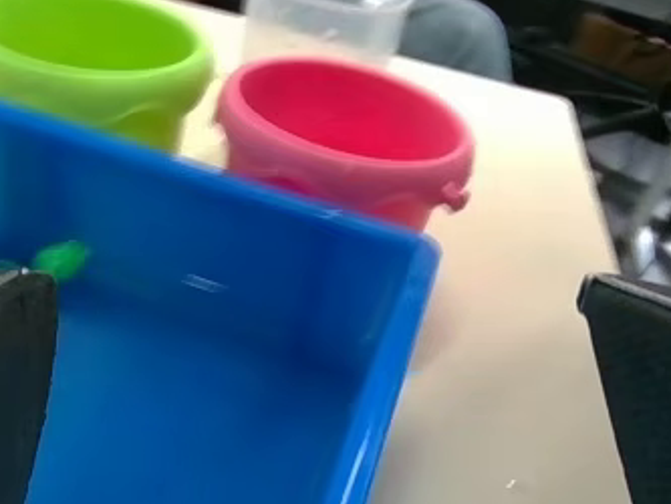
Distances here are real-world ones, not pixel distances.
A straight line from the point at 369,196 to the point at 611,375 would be twenty-four centimetres long.
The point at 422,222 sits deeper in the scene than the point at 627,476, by twenty-seven centimetres.
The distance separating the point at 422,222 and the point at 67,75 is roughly sixteen centimetres.
